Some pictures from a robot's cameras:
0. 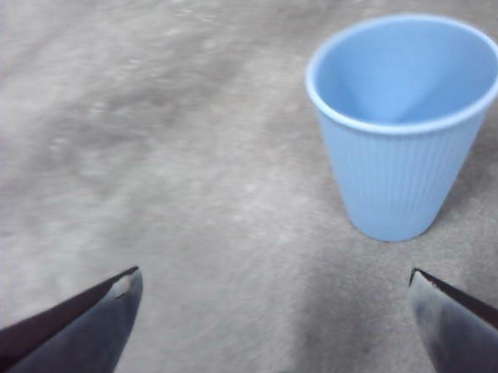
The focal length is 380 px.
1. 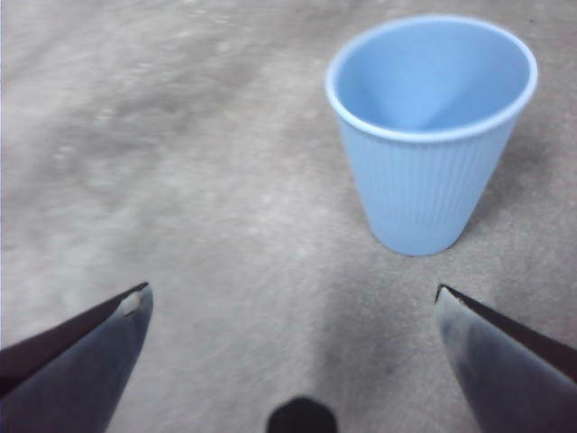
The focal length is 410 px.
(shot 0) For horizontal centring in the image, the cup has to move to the left.
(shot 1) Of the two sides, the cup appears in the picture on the right.
